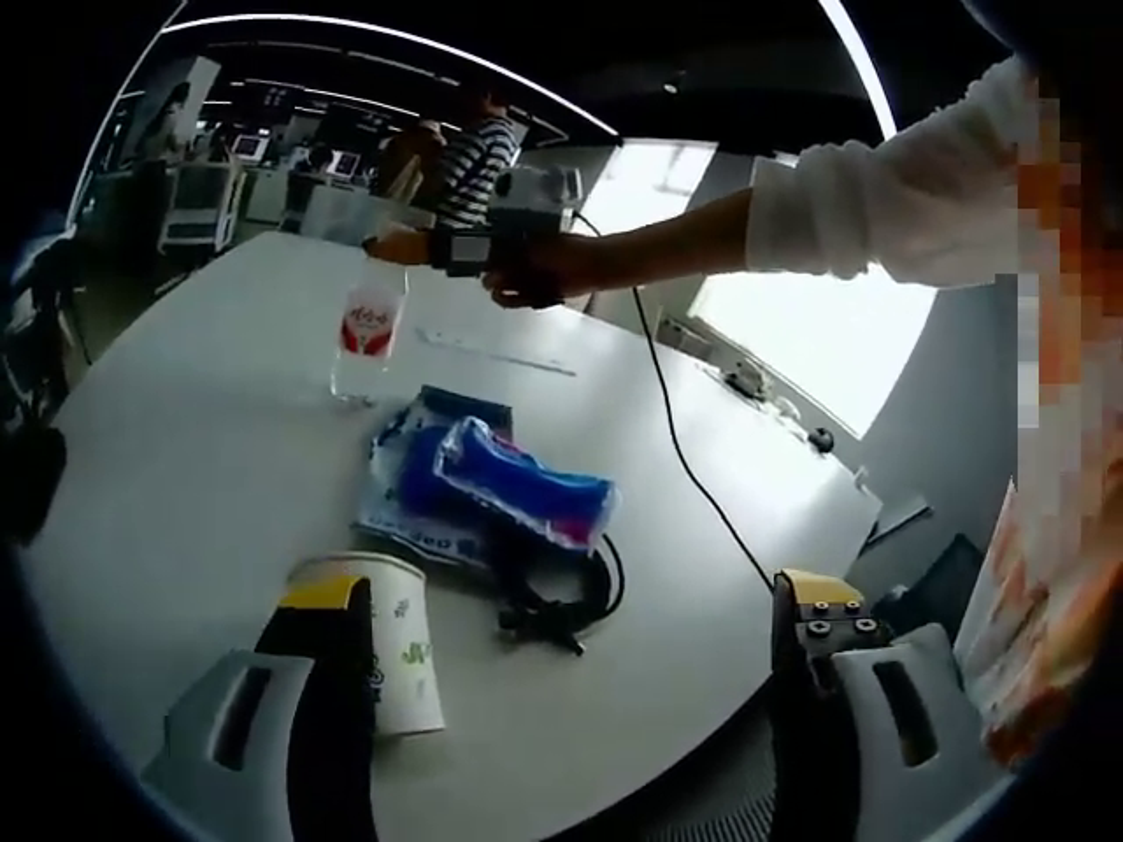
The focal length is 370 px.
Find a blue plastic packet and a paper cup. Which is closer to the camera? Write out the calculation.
Blue plastic packet: pixel (564, 507), depth ~ 26.5 cm
Paper cup: pixel (407, 702), depth ~ 10.0 cm
Comparison: 10.0 < 26.5
Closer: paper cup
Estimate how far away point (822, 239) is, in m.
0.21
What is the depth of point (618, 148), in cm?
391.1
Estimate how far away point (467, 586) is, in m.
0.22
